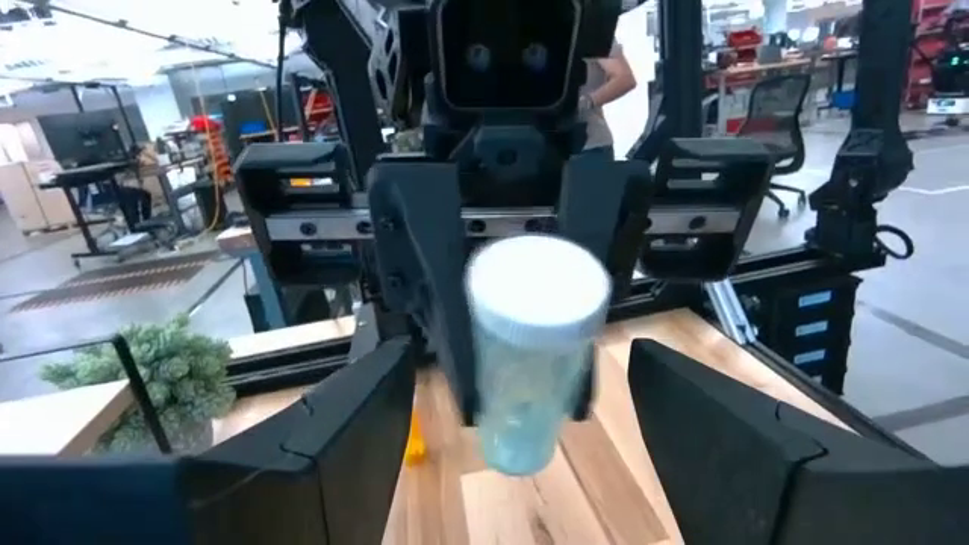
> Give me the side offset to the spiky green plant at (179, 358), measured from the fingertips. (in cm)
left: 28.5 cm
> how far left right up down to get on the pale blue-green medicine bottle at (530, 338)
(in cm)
left: 0.2 cm and up: 1.2 cm
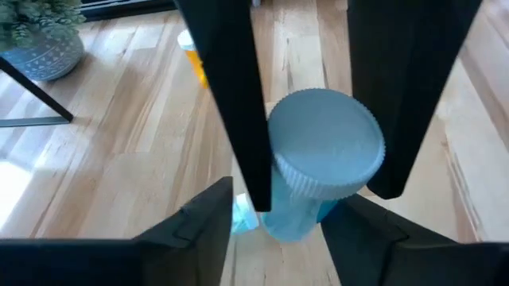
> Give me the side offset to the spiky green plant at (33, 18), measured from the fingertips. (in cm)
left: 25.8 cm
